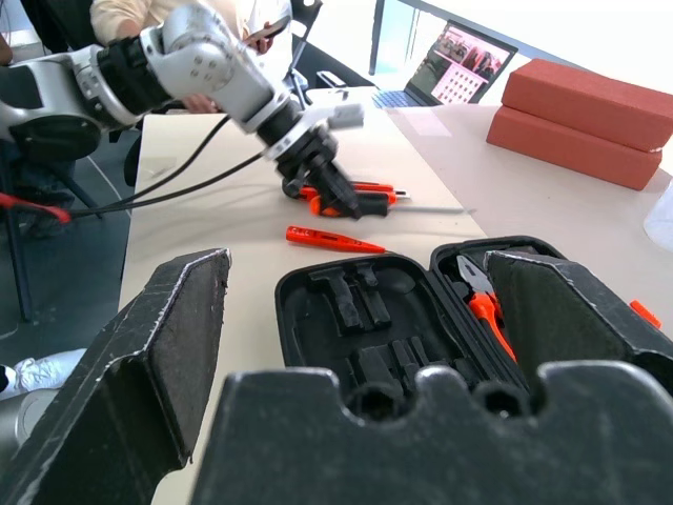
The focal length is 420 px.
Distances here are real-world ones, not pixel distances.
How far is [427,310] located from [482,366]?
6.8 centimetres

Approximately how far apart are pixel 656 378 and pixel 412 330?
11.46 inches

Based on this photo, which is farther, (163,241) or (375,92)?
(375,92)

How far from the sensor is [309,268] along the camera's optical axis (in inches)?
14.53

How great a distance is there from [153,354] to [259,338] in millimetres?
294

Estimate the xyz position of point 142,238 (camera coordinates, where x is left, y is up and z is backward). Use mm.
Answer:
(193, 14, -425)

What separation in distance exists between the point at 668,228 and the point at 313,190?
0.417 metres

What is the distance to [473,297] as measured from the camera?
357 millimetres

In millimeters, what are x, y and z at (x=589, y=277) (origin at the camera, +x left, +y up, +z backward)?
(-45, -4, -72)

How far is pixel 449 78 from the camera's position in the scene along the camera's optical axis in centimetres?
109.6

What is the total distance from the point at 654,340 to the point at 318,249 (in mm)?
378

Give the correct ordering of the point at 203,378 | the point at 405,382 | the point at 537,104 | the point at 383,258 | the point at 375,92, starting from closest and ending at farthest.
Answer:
1. the point at 203,378
2. the point at 405,382
3. the point at 383,258
4. the point at 537,104
5. the point at 375,92

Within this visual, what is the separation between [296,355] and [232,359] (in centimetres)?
5.6

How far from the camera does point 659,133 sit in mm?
554

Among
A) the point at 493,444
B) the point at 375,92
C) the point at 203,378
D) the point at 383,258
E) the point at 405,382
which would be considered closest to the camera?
the point at 493,444

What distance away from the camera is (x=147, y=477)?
0.063 meters

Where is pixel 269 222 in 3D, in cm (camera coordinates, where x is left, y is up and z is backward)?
(6.7, 3.3, -46.0)

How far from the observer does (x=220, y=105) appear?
0.384 meters

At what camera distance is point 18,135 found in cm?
33.6

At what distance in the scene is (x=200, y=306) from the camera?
79mm

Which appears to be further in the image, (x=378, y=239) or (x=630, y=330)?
(x=378, y=239)

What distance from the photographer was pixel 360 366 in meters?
0.303

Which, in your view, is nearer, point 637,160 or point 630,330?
point 630,330
